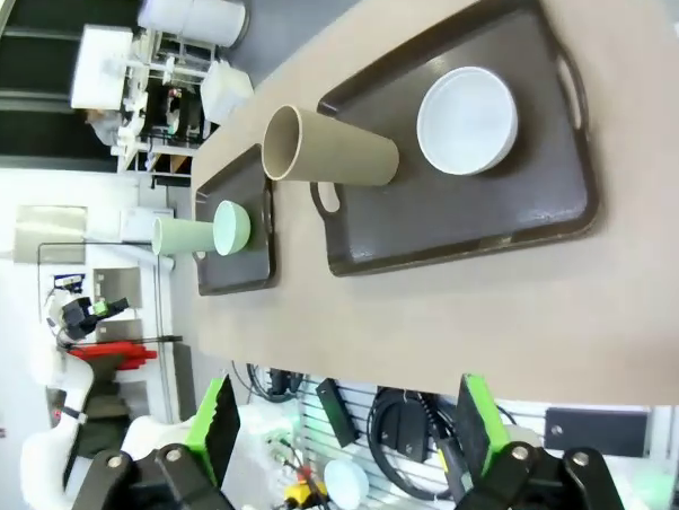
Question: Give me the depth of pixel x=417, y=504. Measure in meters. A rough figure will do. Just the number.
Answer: 0.67

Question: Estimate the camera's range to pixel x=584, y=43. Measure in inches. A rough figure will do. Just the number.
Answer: 13

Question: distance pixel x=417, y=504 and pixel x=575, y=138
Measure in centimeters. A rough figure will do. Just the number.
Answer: 67

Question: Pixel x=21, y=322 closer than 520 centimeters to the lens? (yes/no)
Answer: yes

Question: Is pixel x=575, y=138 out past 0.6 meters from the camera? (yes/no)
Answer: no

